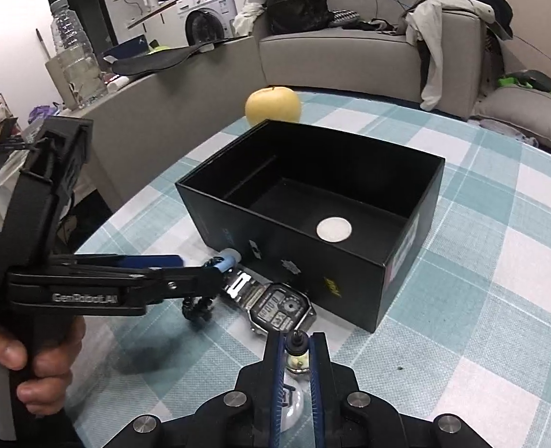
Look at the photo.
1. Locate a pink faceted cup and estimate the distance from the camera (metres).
no pink faceted cup in view
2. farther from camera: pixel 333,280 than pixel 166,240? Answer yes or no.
no
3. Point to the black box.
404,200
